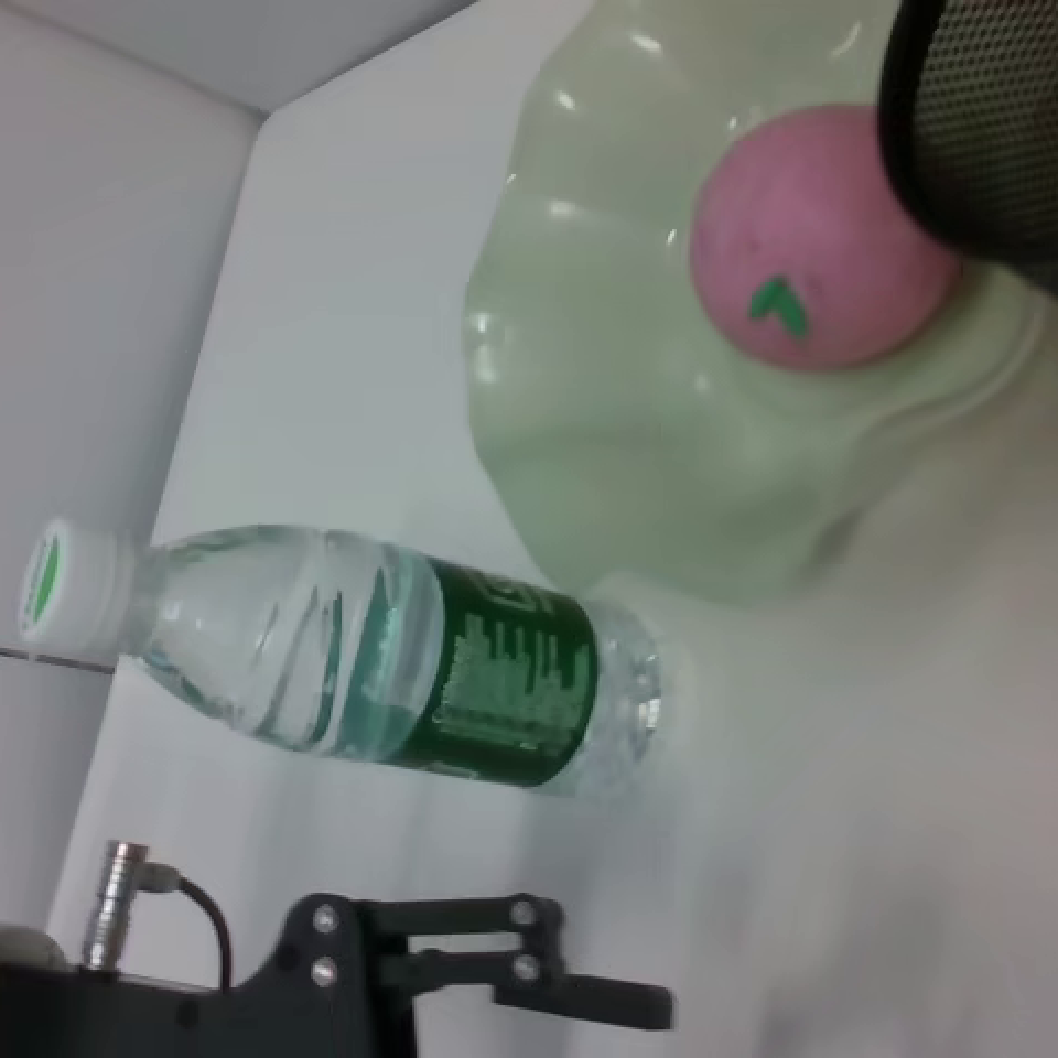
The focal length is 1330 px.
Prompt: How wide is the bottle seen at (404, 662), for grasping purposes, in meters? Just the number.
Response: 0.057

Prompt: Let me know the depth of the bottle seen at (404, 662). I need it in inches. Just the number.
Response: 13.4

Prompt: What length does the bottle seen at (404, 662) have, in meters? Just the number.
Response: 0.178

